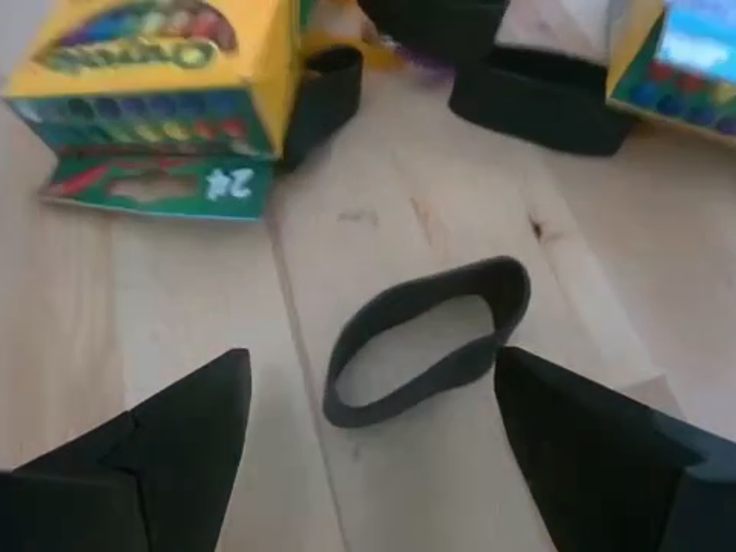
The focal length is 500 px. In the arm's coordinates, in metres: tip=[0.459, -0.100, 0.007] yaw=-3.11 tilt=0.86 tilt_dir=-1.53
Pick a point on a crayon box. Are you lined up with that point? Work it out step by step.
Crayon box: pixel (155, 69)
Spot straight below the gripper: (375, 389)
Offset right in the image ≈ -0.055 m
Offset up in the image ≈ 0.068 m
Image right, in the arm's axes = (cos(yaw), sin(yaw)) = (cos(-3.11), sin(-3.11)) = (-1.000, -0.032)
Image up, in the arm's axes = (-sin(yaw), cos(yaw)) = (0.032, -1.000)
Move = offset right · image right + offset up · image up = -0.055 · (-1.000, -0.032) + 0.068 · (0.032, -1.000) = (0.057, -0.066) m
Goal = tip + move = (0.459, -0.100) + (0.057, -0.066) = (0.516, -0.166) m
Length of the move = √(0.057² + (-0.066)²) = 0.087 m
Lined up (within 0.02 m)? 0.087 ≥ 0.02, so no
